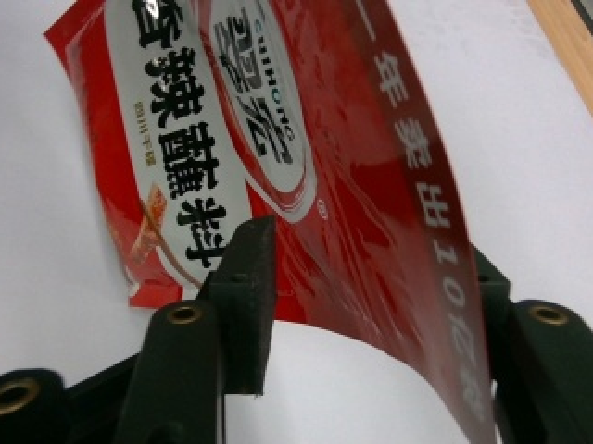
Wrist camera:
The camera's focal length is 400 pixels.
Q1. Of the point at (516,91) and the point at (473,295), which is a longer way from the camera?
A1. The point at (516,91).

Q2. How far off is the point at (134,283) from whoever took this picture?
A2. Around 0.220 m.

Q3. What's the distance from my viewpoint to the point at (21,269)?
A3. Around 0.220 m.

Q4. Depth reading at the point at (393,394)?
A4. Around 0.226 m.

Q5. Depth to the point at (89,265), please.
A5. Around 0.227 m.

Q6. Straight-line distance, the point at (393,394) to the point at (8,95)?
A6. Around 0.299 m.

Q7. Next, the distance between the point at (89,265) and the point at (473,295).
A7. Around 0.219 m.

